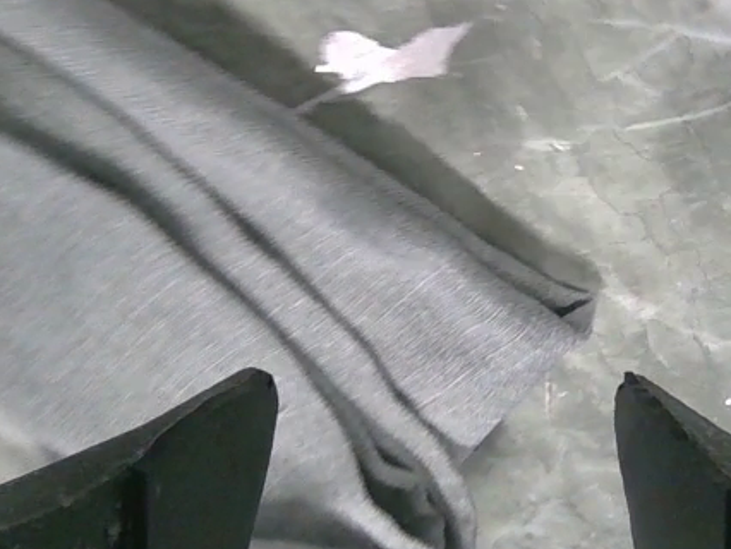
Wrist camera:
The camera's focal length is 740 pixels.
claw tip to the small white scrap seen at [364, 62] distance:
7.6 cm
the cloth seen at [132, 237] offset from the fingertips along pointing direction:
4.9 cm
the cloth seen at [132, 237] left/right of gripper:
left
